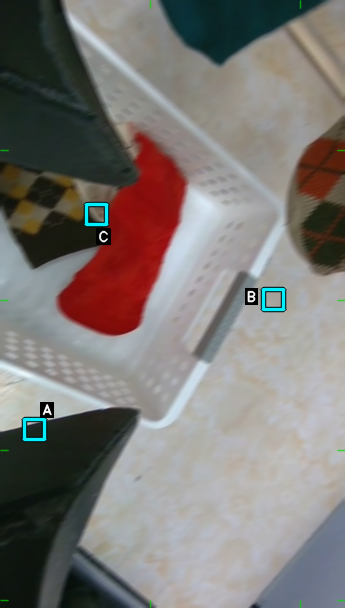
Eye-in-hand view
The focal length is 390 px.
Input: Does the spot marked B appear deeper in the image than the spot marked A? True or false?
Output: True
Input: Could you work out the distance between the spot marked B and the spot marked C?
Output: 8.8 inches
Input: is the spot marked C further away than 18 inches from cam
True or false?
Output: False
